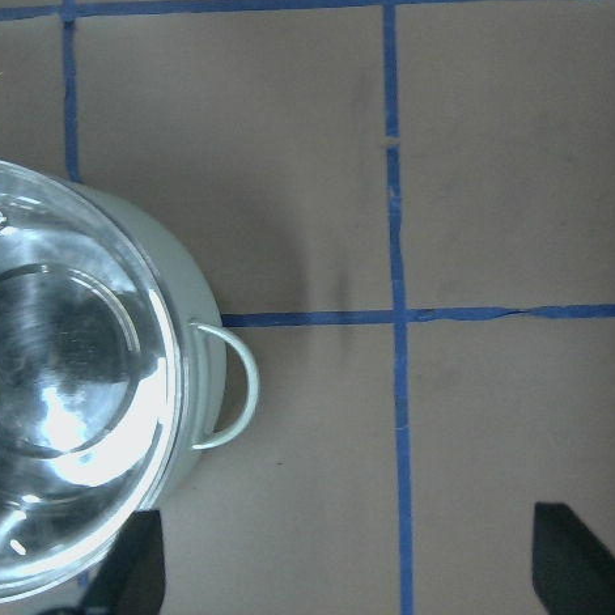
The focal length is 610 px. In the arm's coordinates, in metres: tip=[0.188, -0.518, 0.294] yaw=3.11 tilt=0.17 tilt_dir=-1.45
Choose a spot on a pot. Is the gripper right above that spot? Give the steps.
Pot: pixel (52, 340)
Spot straight below the gripper: (327, 398)
Offset right in the image ≈ -0.188 m
Offset up in the image ≈ 0.048 m
Image right, in the arm's axes = (cos(yaw), sin(yaw)) = (cos(3.11), sin(3.11)) = (-1.000, 0.032)
Image up, in the arm's axes = (-sin(yaw), cos(yaw)) = (-0.032, -1.000)
Move = offset right · image right + offset up · image up = -0.188 · (-1.000, 0.032) + 0.048 · (-0.032, -1.000) = (0.186, -0.054) m
Target = tip + move = (0.188, -0.518) + (0.186, -0.054) = (0.374, -0.572) m
Distance to move = √(0.186² + (-0.054)²) = 0.194 m
Lined up (within 0.02 m)? 0.194 ≥ 0.02, so no
